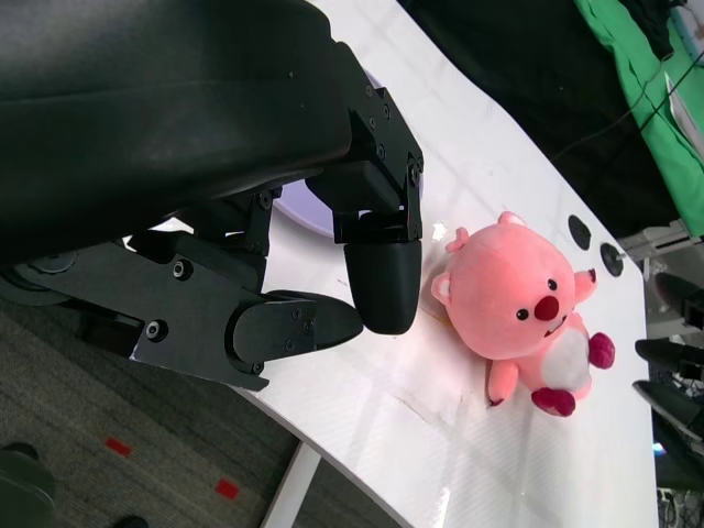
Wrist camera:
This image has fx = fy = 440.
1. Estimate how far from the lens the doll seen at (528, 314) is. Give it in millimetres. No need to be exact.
356mm
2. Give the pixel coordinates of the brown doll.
I can't tell, because I don't see any brown doll.
